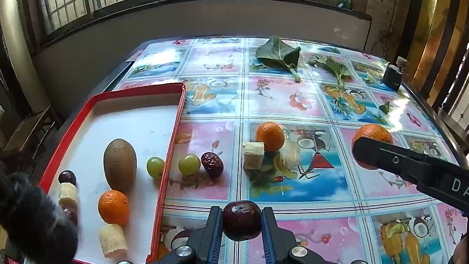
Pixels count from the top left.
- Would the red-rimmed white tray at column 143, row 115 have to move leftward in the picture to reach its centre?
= no
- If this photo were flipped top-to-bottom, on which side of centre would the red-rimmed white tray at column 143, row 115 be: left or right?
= left
